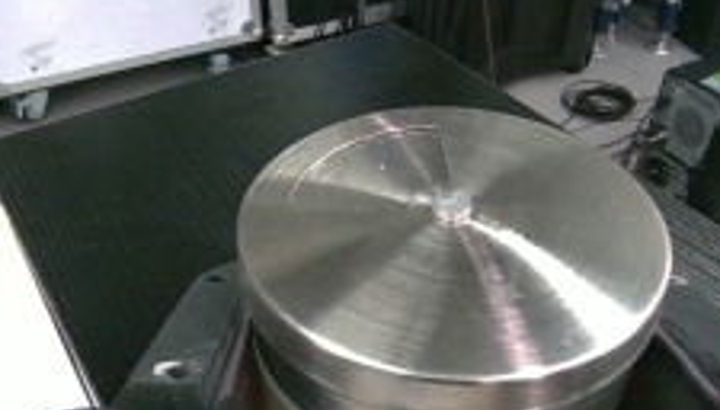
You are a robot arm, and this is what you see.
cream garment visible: No.
distance camera to the brushed metal lid at 452,257: 64mm.
